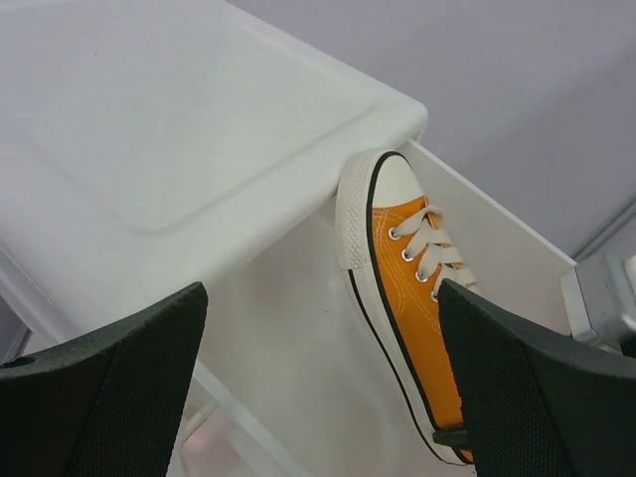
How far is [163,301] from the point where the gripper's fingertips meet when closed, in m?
0.055

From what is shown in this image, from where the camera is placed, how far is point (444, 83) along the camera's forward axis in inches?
24.63

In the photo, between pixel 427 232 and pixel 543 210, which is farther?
pixel 543 210

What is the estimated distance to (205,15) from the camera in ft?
1.388

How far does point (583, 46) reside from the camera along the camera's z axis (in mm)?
596

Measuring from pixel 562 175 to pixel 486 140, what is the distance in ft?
0.694

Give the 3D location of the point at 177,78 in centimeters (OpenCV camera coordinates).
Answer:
(-12.6, -13.9, 33.2)

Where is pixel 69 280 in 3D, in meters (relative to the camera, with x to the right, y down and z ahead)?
(-0.129, 0.021, 0.195)

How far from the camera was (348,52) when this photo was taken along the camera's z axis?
57.7cm

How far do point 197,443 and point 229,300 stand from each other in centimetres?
13.4

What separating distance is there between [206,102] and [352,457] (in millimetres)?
336

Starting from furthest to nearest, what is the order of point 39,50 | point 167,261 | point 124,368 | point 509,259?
point 509,259
point 39,50
point 167,261
point 124,368

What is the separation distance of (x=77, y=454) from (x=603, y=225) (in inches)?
43.32

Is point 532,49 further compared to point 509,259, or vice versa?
point 532,49

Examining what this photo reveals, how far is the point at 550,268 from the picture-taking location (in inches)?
14.42

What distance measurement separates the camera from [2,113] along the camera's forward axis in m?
0.257

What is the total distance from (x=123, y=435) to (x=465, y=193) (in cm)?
35.4

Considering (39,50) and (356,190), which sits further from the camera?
(39,50)

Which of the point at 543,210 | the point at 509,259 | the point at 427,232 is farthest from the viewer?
the point at 543,210

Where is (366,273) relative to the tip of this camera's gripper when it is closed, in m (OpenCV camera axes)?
(0.030, 0.004, 0.108)

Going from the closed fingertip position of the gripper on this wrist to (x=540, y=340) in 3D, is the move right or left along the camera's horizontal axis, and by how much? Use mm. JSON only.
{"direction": "right", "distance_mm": 48}

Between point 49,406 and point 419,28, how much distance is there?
2.049ft

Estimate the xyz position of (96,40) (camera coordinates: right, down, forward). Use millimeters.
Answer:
(-203, -179, 345)

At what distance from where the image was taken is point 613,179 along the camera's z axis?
0.808 metres

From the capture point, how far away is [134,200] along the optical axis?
0.233m

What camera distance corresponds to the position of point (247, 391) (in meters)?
0.362

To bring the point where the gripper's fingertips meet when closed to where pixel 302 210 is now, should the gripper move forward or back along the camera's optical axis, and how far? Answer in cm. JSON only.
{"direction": "forward", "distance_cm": 11.3}
